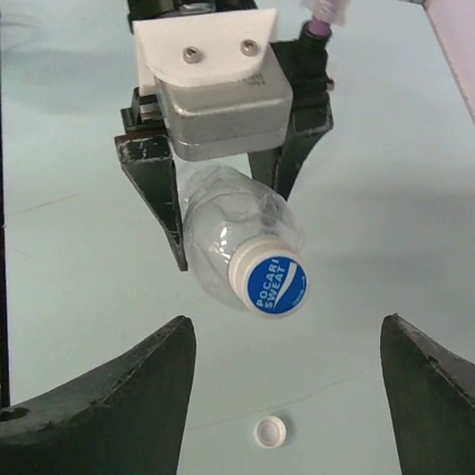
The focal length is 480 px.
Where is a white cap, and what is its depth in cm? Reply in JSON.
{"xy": [265, 267], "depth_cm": 18.8}
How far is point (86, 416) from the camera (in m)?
0.077
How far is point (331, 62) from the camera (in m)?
0.747
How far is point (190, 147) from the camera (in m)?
0.165
